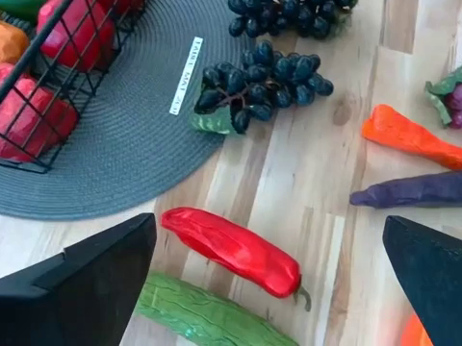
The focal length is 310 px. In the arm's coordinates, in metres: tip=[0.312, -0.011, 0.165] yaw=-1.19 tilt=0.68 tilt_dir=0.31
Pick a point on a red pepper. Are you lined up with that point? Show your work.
Red pepper: pixel (231, 252)
Going straight down, the gripper lands at: (252, 260)
Gap right in the image ≈ -0.017 m
Gap up in the image ≈ 0.006 m
Image right, in the arm's axes = (cos(yaw), sin(yaw)) = (cos(-1.19), sin(-1.19)) = (0.372, -0.928)
Image up, in the arm's axes = (-sin(yaw), cos(yaw)) = (0.928, 0.372)
Move = gap right × image right + gap up × image up = -0.017 × (0.372, -0.928) + 0.006 × (0.928, 0.372) = (-0.001, 0.018) m
Target = tip + move = (0.312, -0.011) + (-0.001, 0.018) = (0.311, 0.007) m
Length of the move = √((-0.001)² + 0.018²) = 0.018 m
Lined up (within 0.02 m)? 0.018 < 0.02, so yes
